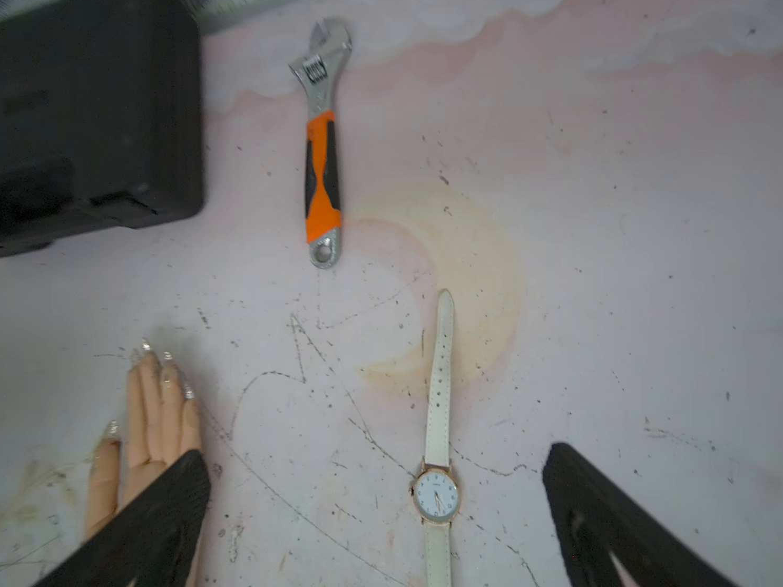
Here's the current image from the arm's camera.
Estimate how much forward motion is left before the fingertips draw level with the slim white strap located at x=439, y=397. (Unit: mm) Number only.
123

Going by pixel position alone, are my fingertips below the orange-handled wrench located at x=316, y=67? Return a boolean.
True

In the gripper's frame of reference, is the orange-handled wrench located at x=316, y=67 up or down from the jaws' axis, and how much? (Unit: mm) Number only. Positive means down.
-93

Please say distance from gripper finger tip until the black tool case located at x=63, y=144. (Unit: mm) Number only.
327

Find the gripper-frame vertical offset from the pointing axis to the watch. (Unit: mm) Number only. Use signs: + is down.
146

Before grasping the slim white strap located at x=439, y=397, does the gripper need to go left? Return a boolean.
False

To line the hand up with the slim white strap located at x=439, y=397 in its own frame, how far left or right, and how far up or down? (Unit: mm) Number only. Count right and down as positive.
(45, 102)

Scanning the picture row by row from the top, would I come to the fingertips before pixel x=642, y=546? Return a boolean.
True

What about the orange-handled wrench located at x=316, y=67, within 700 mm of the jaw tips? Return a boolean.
True

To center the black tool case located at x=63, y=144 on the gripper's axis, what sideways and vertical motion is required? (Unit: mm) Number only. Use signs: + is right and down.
(-240, -43)

